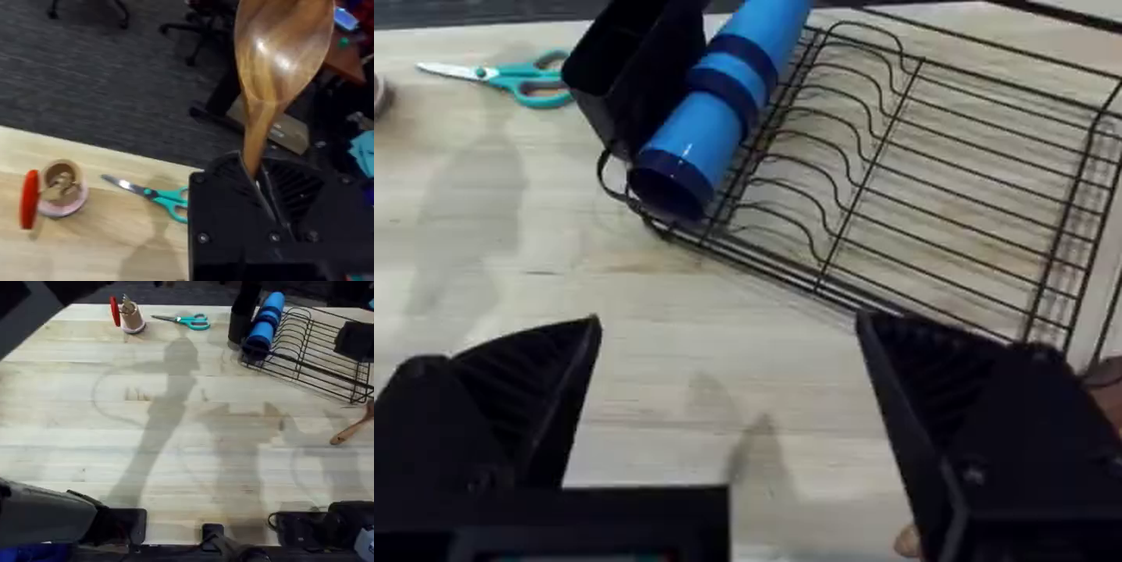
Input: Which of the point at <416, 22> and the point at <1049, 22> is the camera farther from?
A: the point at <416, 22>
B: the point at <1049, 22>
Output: A
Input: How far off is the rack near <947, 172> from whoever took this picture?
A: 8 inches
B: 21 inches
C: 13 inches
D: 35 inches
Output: B
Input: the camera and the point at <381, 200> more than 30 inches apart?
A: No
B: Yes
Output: A
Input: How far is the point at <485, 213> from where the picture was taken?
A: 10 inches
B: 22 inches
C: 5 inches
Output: B
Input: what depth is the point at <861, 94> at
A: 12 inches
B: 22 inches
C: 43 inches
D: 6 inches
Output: B
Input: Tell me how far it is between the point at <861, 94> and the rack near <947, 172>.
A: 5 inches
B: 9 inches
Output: A
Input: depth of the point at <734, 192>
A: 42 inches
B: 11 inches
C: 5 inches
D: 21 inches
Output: D
